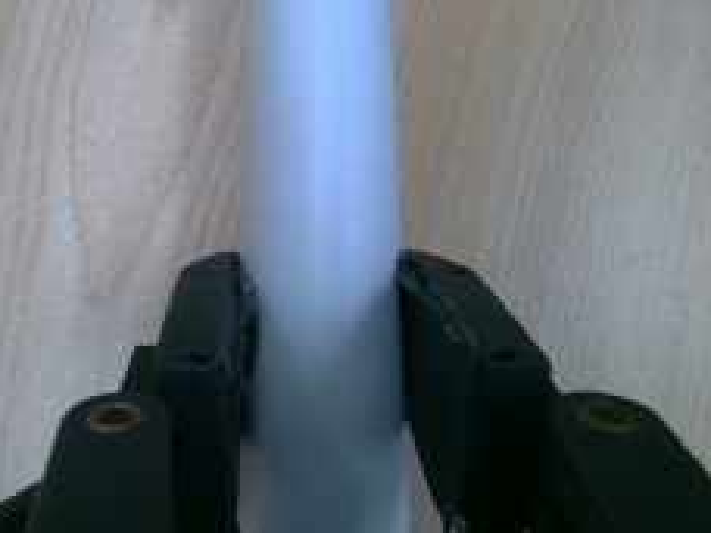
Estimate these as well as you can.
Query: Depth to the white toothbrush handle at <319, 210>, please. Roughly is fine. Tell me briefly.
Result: About 91 mm from the camera.
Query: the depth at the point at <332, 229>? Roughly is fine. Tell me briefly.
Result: Maybe 91 mm.
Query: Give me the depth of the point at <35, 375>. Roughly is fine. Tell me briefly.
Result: That's 106 mm.
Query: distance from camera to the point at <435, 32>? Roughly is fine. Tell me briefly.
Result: Around 134 mm.
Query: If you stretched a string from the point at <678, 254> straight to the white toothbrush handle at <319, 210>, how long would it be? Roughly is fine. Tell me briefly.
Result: Estimated: 79 mm.
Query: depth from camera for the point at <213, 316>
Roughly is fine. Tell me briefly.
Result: The point at <213, 316> sits about 80 mm away.
